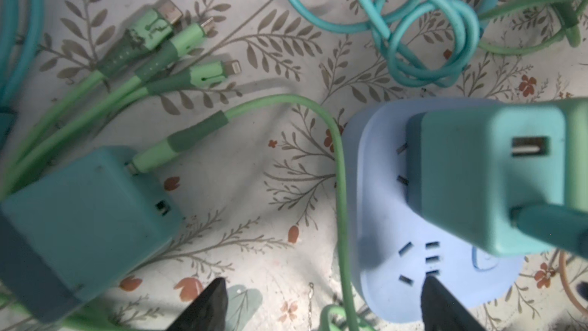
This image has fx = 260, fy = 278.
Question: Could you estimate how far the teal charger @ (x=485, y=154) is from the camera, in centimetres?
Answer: approximately 6.9cm

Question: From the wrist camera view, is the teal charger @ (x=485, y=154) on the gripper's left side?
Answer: nope

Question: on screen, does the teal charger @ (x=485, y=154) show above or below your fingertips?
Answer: above

